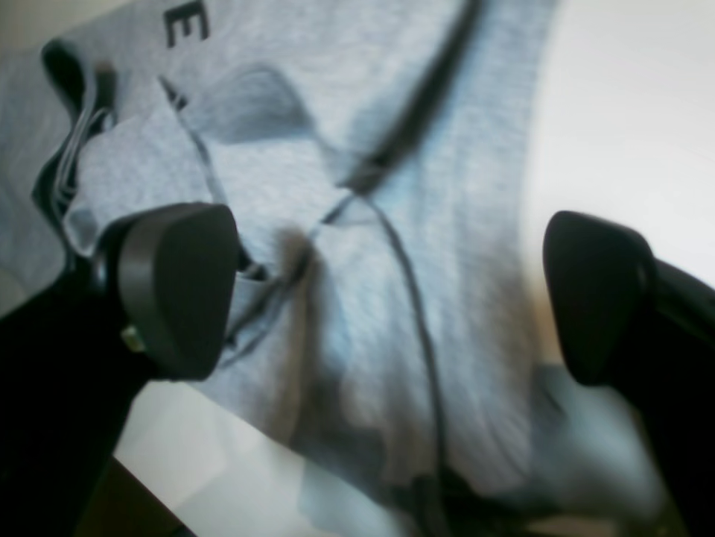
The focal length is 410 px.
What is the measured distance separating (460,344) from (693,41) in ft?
0.275

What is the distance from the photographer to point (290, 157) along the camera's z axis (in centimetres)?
15.8

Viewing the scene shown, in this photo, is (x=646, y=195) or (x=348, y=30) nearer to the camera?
(x=646, y=195)

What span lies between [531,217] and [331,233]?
0.194 ft

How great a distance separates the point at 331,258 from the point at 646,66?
94 millimetres

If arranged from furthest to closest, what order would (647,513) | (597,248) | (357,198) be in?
(357,198) → (647,513) → (597,248)

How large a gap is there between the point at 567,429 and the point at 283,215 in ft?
0.373

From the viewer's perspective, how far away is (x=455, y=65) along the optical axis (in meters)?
0.118

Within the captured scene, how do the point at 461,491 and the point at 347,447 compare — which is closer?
the point at 461,491

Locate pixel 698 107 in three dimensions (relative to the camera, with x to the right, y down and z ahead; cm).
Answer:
(7.3, -3.4, 8.2)

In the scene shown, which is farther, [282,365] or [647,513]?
[282,365]

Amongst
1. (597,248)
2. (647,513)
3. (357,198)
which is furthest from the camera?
(357,198)

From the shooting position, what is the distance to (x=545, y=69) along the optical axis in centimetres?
10.2

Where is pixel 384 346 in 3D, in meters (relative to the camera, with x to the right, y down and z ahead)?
(0.008, 0.021, 0.111)

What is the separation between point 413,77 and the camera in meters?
0.118

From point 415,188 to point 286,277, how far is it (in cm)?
5.6

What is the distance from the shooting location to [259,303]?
16.1 cm

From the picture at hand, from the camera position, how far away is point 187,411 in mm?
208

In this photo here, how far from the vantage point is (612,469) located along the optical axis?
9.5cm

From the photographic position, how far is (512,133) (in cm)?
10.9

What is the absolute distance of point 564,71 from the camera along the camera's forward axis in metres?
0.099

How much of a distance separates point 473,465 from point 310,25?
0.151 meters

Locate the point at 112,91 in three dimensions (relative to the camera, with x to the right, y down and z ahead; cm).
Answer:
(-11.7, -8.5, 20.4)
